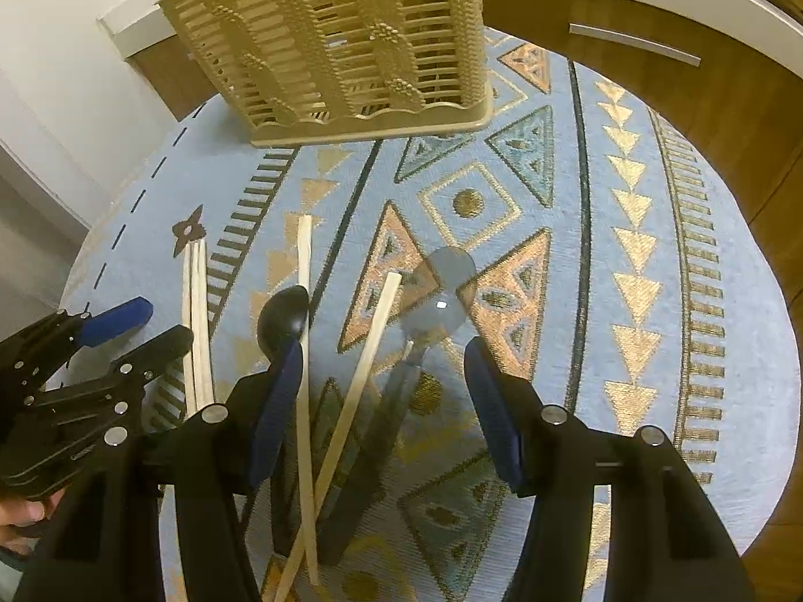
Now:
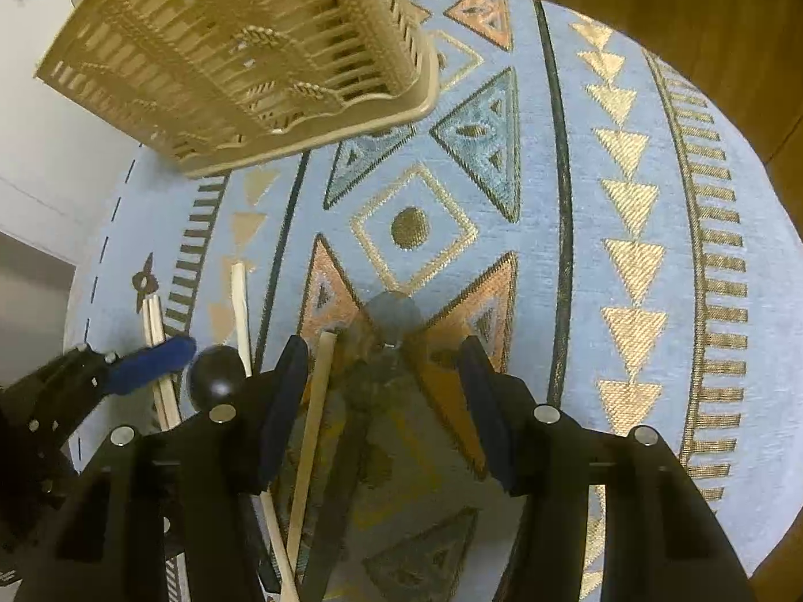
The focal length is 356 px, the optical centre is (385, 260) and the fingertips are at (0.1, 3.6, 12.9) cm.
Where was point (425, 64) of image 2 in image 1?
[486, 91]
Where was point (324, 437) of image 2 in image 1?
[375, 370]
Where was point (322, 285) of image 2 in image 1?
[389, 239]
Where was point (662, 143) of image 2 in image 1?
[656, 170]
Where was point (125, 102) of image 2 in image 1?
[238, 54]
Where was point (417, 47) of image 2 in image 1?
[485, 76]
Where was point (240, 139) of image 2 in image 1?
[323, 117]
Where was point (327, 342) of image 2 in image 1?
[393, 281]
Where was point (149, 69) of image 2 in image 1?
[279, 31]
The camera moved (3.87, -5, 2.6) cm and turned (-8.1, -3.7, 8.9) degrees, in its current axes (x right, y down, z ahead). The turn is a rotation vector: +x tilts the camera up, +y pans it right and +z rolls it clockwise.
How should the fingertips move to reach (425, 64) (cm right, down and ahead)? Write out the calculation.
In image 1: (486, 91)
Lens distortion: too large to triangulate
Estimated depth ≈ 15.5 cm
Right of the camera ≈ 1.9 cm
Down from the camera ≈ -9.7 cm
Offset = (right, down, depth) - fingertips = (1.9, -9.7, 15.5) - (0.1, 3.6, 12.9) = (1.8, -13.3, 2.6) cm
Would the fingertips close on that exact spot? no
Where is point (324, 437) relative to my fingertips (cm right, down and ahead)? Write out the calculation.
In image 1: (375, 370)
Lens distortion: too large to triangulate
Estimated depth ≈ 13.7 cm
Right of the camera ≈ -2.6 cm
Down from the camera ≈ 7.5 cm
Offset = (right, down, depth) - fingertips = (-2.6, 7.5, 13.7) - (0.1, 3.6, 12.9) = (-2.7, 3.9, 0.8) cm
Would the fingertips close on that exact spot? no
